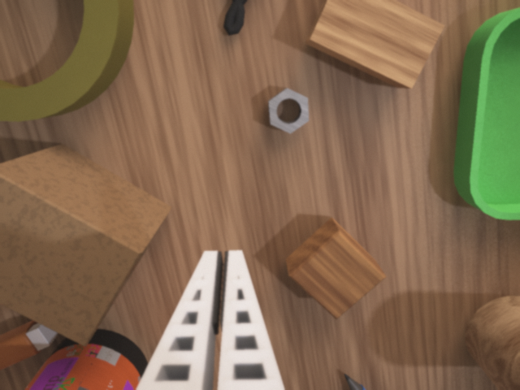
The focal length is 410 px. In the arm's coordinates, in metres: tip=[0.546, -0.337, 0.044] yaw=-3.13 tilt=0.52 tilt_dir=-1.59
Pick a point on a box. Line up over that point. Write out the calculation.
Box: at (70, 238)
Where the gripper would land: (236, 190)
Gap right in the picture ≈ -0.063 m
Gap up in the picture ≈ -0.001 m
Picture right, in the arm's axes = (cos(yaw), sin(yaw)) = (cos(-3.13), sin(-3.13)) = (-1.000, -0.012)
Picture up, in the arm's axes = (-sin(yaw), cos(yaw)) = (0.012, -1.000)
Move = gap right × picture right + gap up × picture up = -0.063 × (-1.000, -0.012) + (-0.001) × (0.012, -1.000) = (0.063, 0.002) m
Goal = tip + move = (0.546, -0.337) + (0.063, 0.002) = (0.609, -0.335) m
Distance to move = √(0.063² + 0.002²) = 0.063 m
Already lined up (within 0.02 m)? 0.063 ≥ 0.02, so no
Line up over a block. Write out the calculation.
Block: at (334, 269)
Where the gripper would land: (236, 190)
Gap right in the picture ≈ 0.051 m
Gap up in the picture ≈ -0.038 m
Picture right, in the arm's axes = (cos(yaw), sin(yaw)) = (cos(-3.13), sin(-3.13)) = (-1.000, -0.012)
Picture up, in the arm's axes = (-sin(yaw), cos(yaw)) = (0.012, -1.000)
Move = gap right × picture right + gap up × picture up = 0.051 × (-1.000, -0.012) + (-0.038) × (0.012, -1.000) = (-0.051, 0.037) m
Goal = tip + move = (0.546, -0.337) + (-0.051, 0.037) = (0.495, -0.300) m
Distance to move = √((-0.051)² + 0.037²) = 0.063 m
Already lined up (within 0.02 m)? 0.063 ≥ 0.02, so no
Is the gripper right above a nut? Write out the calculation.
Nut: at (300, 117)
Where the gripper would land: (236, 190)
Gap right in the picture ≈ 0.033 m
Gap up in the picture ≈ 0.039 m
Picture right, in the arm's axes = (cos(yaw), sin(yaw)) = (cos(-3.13), sin(-3.13)) = (-1.000, -0.012)
Picture up, in the arm's axes = (-sin(yaw), cos(yaw)) = (0.012, -1.000)
Move = gap right × picture right + gap up × picture up = 0.033 × (-1.000, -0.012) + 0.039 × (0.012, -1.000) = (-0.033, -0.039) m
Goal = tip + move = (0.546, -0.337) + (-0.033, -0.039) = (0.513, -0.376) m
Distance to move = √((-0.033)² + (-0.039)²) = 0.051 m
Lined up (within 0.02 m)? 0.051 ≥ 0.02, so no
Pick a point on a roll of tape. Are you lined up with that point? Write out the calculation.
Roll of tape: at (81, 68)
Where the gripper would land: (236, 190)
Gap right in the picture ≈ -0.065 m
Gap up in the picture ≈ 0.064 m
Picture right, in the arm's axes = (cos(yaw), sin(yaw)) = (cos(-3.13), sin(-3.13)) = (-1.000, -0.012)
Picture up, in the arm's axes = (-sin(yaw), cos(yaw)) = (0.012, -1.000)
Move = gap right × picture right + gap up × picture up = -0.065 × (-1.000, -0.012) + 0.064 × (0.012, -1.000) = (0.066, -0.063) m
Goal = tip + move = (0.546, -0.337) + (0.066, -0.063) = (0.612, -0.400) m
Distance to move = √(0.066² + (-0.063)²) = 0.091 m
Lined up (within 0.02 m)? 0.091 ≥ 0.02, so no
